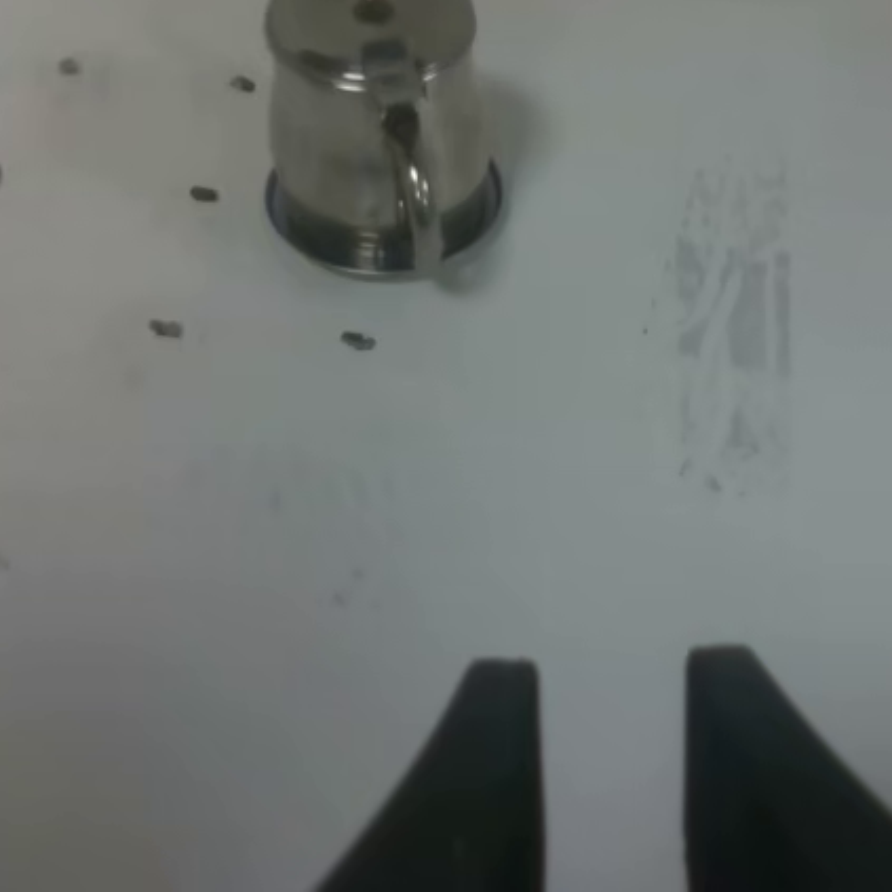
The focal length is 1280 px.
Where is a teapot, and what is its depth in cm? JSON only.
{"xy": [378, 110], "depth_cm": 42.6}
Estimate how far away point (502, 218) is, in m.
0.52
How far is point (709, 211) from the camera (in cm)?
52.5
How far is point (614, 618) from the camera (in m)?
0.41
